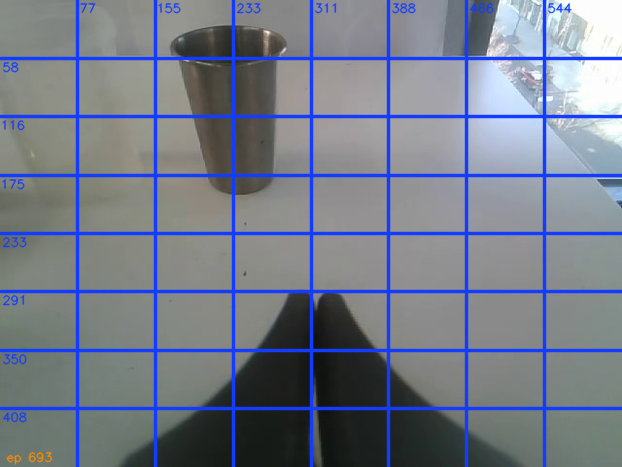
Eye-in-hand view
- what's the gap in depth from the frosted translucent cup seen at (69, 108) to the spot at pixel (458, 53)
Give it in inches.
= 18.0
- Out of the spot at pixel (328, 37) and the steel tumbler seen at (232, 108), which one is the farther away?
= spot at pixel (328, 37)
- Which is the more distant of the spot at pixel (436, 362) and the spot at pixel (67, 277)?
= spot at pixel (67, 277)
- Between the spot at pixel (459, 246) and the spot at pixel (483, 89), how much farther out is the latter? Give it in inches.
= 10.1
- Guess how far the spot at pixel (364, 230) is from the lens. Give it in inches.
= 15.3
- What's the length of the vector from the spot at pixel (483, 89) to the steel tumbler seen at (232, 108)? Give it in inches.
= 15.5
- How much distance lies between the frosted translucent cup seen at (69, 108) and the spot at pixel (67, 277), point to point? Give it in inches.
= 5.0
